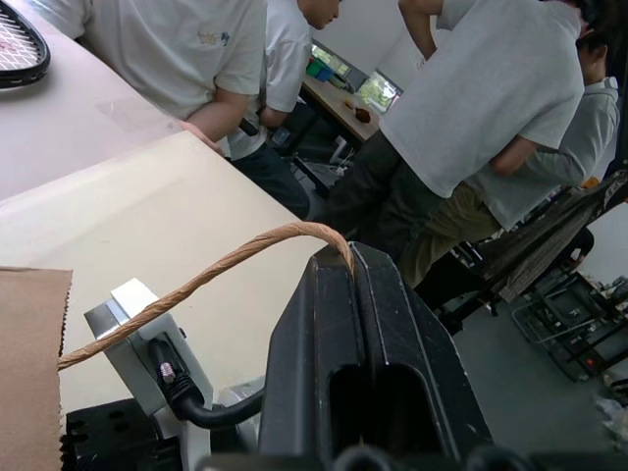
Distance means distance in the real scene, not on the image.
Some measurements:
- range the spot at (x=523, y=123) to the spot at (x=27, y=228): 1088 mm
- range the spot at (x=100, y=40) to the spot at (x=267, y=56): 455 mm
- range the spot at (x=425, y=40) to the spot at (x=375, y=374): 1303 mm
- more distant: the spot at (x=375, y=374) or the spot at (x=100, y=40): The spot at (x=100, y=40)
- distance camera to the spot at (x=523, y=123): 1011 mm
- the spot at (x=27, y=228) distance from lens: 304 mm
